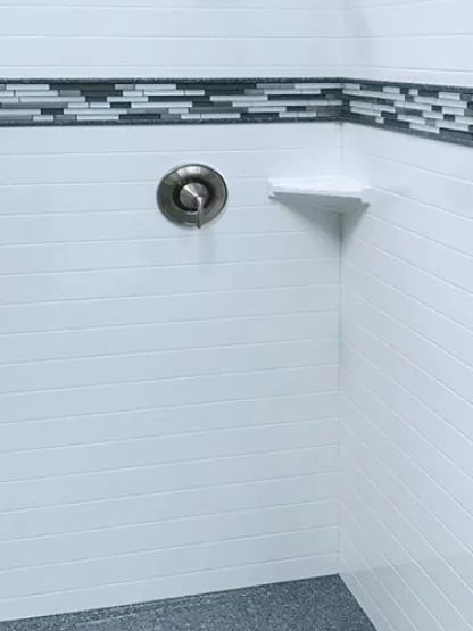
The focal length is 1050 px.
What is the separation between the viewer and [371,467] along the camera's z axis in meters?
2.51

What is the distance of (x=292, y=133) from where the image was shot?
2.56 m

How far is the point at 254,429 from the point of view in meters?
2.66

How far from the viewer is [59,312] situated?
250cm

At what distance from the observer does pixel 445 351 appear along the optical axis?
2069mm

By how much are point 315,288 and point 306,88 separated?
0.50m

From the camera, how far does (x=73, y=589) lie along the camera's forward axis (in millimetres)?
2626

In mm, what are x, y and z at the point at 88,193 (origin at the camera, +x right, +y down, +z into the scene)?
(-347, -285, 2468)

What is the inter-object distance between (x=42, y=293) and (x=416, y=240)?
35.0 inches

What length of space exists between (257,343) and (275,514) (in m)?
0.45

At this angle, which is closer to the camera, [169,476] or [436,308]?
[436,308]

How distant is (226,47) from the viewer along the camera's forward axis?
2478mm

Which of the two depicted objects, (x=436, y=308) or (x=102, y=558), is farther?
(x=102, y=558)

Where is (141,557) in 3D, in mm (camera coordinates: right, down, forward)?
(-236, 602, 2656)

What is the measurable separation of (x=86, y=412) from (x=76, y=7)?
0.95m

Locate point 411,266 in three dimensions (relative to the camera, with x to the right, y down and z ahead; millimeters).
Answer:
(369, -103, 2214)

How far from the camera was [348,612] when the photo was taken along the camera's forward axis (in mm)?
2608

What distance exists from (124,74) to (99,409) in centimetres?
80

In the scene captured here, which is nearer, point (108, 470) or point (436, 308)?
point (436, 308)

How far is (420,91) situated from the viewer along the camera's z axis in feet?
6.93

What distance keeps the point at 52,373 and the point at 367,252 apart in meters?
0.80
